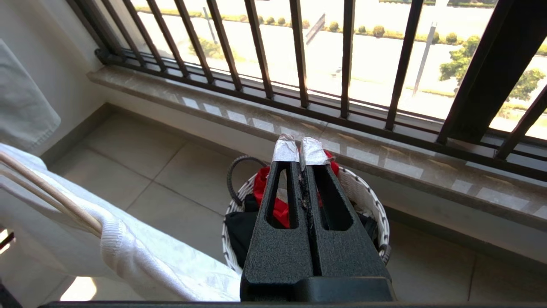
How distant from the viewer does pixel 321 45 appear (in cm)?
73.7

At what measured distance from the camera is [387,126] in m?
0.786

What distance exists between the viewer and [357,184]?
0.692 metres

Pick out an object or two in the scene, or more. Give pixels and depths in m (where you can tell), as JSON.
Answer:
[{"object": "hanger", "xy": [51, 199]}, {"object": "laundry basket", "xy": [376, 201], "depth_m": 0.652}]

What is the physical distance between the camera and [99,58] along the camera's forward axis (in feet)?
4.655

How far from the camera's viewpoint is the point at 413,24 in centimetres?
54.7

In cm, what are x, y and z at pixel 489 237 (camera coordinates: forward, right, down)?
(75.8, 60.0, 23.2)

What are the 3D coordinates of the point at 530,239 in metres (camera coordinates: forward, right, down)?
(0.696, 0.655, 0.218)

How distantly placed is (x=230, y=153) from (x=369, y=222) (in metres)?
0.741

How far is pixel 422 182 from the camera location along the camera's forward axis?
740mm

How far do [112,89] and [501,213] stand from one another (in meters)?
1.715

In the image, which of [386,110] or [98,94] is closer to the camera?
[386,110]

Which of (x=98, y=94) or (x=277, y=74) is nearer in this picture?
(x=277, y=74)

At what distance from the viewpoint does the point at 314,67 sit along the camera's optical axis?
0.801 metres

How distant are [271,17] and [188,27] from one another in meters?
0.340

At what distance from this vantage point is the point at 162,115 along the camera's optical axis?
1.352 meters

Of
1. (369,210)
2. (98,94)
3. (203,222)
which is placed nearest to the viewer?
(369,210)

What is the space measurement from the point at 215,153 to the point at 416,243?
0.896 m
